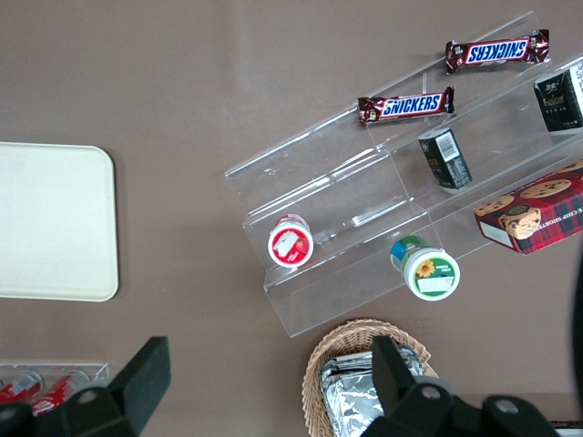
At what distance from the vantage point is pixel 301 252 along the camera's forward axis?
41.0 centimetres

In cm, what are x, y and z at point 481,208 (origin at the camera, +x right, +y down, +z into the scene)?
(21.4, -0.8, 42.2)

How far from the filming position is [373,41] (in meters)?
0.535

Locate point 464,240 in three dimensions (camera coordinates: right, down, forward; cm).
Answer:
(23.8, 3.6, 51.6)

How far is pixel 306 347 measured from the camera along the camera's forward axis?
2.051 ft

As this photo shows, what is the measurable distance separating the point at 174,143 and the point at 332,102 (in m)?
0.254

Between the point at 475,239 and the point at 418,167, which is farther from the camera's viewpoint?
the point at 418,167

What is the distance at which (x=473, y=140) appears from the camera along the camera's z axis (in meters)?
0.555

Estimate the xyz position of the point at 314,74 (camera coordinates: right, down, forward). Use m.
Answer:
(0.027, -0.214, 0.545)

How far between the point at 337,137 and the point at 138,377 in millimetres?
487

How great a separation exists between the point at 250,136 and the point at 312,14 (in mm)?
199

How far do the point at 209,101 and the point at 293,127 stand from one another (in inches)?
5.29

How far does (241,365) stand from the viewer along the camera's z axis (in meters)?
0.630

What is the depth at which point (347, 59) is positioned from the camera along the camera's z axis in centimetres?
54.0

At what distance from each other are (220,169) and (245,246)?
0.130 meters

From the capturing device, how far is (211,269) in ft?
1.973

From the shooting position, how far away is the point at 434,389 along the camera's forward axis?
0.101m

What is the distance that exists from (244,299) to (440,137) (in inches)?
15.50

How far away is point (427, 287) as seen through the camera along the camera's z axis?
35.0cm

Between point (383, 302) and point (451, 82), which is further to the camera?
point (383, 302)
